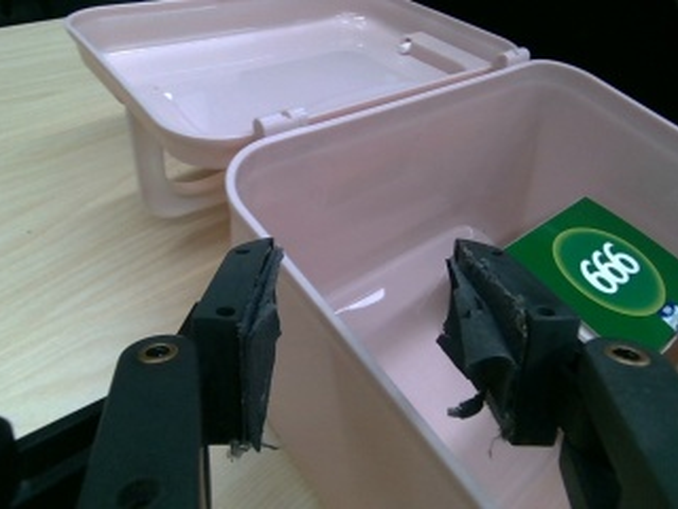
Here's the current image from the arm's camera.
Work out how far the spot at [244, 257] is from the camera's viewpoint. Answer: around 95 millimeters
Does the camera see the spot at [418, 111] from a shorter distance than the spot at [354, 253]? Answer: yes
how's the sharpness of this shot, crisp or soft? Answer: a bit soft and grainy
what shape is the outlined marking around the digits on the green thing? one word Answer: circle
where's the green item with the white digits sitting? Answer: inside the pink box
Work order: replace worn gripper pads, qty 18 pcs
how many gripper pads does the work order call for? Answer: The work order calls for 18 pcs.
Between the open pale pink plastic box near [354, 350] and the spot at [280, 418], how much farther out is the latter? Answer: around 104 millimeters
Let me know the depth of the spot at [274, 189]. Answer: around 181 millimeters
